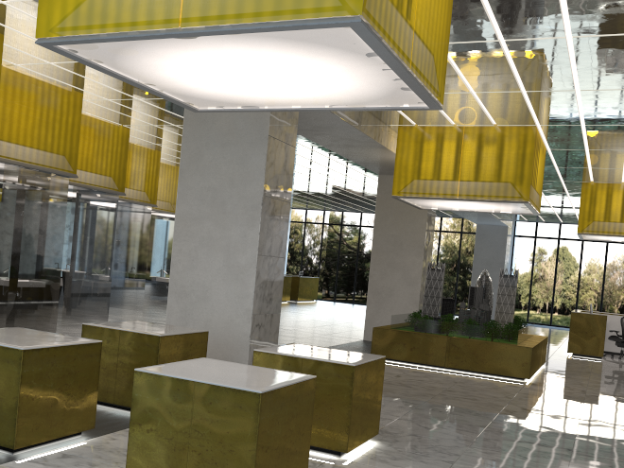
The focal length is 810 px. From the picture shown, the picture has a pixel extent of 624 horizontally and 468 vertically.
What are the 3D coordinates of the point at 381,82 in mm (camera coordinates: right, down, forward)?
(652, -1498, 8453)

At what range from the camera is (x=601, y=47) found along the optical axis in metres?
13.5

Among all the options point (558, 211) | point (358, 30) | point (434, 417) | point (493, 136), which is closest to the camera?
point (358, 30)

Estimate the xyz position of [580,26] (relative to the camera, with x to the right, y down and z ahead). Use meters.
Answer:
(3.58, -2.85, 12.43)

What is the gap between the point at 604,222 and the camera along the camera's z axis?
98.6 feet

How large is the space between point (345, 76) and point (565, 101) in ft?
33.6

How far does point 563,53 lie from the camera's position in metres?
13.8

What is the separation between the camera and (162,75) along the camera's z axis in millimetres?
8512

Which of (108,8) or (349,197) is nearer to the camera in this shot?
(108,8)

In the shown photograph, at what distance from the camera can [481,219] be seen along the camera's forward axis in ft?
146

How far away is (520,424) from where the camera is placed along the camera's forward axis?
14119 mm

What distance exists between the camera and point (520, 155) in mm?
20262

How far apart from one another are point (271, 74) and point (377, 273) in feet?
63.1

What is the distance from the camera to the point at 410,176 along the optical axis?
21.0 m

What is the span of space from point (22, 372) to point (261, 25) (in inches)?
165

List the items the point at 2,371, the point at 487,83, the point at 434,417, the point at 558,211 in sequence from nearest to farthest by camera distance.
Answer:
the point at 2,371
the point at 434,417
the point at 487,83
the point at 558,211

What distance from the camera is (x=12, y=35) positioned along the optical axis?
13.8m

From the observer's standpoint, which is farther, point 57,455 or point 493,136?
point 493,136

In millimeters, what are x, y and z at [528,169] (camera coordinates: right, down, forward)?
(4773, -1449, 20205)

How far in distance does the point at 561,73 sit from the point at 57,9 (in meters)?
10.2

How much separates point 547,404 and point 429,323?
468 cm

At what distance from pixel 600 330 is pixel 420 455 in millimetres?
20520
